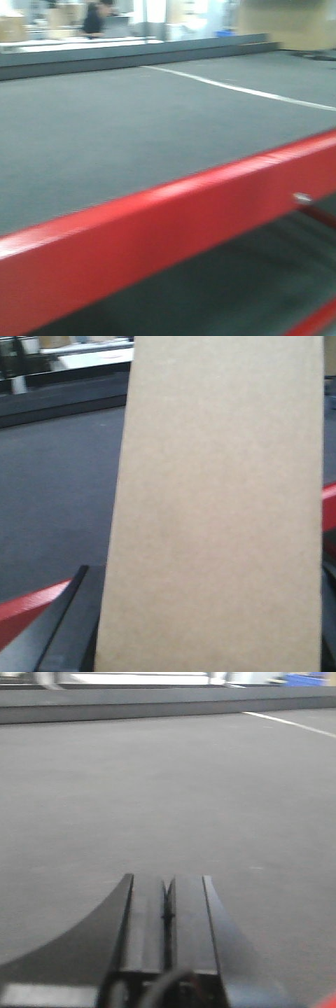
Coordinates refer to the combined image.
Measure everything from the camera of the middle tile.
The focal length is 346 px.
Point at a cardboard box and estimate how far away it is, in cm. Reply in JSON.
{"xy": [216, 504], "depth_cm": 7.7}
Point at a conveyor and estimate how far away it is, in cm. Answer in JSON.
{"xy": [45, 475], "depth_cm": 80.0}
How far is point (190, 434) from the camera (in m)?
0.081
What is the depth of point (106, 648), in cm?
7.5
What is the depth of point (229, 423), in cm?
8.0
